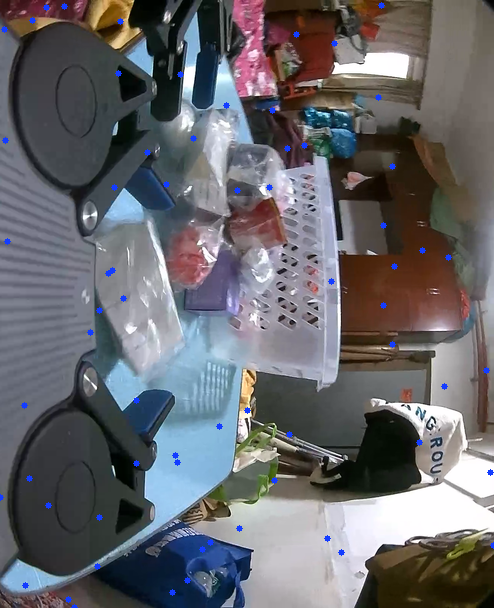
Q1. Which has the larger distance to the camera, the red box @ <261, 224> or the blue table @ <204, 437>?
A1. the blue table

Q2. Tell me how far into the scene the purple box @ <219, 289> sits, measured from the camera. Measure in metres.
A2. around 0.23 m

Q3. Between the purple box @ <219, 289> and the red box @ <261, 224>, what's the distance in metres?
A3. around 0.07 m

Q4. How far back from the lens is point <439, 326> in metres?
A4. around 2.17 m

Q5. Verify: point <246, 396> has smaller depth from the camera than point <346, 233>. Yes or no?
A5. yes

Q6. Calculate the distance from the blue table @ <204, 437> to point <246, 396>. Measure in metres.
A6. around 0.91 m

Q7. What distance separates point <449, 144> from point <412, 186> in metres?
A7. around 1.68 m

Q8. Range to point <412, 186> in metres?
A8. around 2.68 m

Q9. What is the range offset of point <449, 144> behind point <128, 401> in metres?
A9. around 2.81 m

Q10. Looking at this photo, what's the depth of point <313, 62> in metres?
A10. around 2.20 m

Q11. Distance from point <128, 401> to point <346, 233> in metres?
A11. around 3.46 m

